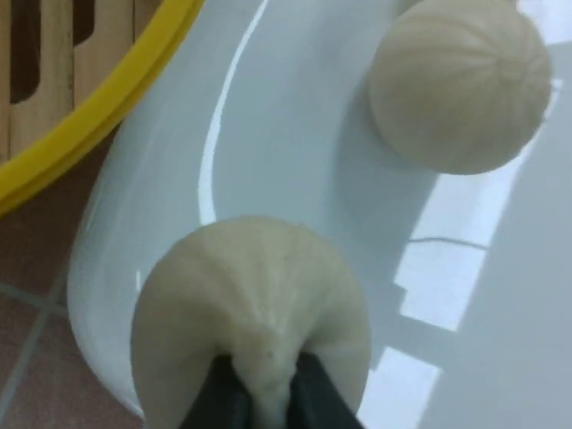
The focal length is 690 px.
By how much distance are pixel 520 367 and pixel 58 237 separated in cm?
15.3

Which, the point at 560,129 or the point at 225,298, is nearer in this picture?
the point at 225,298

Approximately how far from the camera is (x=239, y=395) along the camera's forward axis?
0.100 meters

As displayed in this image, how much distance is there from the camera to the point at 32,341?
174 mm

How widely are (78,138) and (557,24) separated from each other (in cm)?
17.7

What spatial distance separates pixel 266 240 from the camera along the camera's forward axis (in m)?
0.109

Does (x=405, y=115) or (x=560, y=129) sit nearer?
(x=405, y=115)

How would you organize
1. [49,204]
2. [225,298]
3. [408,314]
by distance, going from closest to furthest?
1. [225,298]
2. [49,204]
3. [408,314]

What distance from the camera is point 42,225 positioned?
0.175 metres

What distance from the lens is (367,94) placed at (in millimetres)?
212

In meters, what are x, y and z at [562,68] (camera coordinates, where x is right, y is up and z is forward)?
(0.091, 0.048, 0.240)

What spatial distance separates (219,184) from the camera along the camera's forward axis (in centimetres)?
19.1

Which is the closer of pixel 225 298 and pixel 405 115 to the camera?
pixel 225 298

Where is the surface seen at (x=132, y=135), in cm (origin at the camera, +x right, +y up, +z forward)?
(-3.8, 1.9, 16.8)

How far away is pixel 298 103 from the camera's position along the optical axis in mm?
202

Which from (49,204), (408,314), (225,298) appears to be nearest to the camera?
(225,298)

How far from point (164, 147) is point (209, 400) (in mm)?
96

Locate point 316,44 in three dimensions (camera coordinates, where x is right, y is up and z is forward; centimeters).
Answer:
(0.9, 5.0, 20.5)

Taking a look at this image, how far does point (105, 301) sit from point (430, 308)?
0.103 meters

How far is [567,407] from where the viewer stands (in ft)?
0.788

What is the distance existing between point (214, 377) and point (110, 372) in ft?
0.241

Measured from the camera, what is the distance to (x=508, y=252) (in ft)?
0.761

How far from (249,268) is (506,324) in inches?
5.92
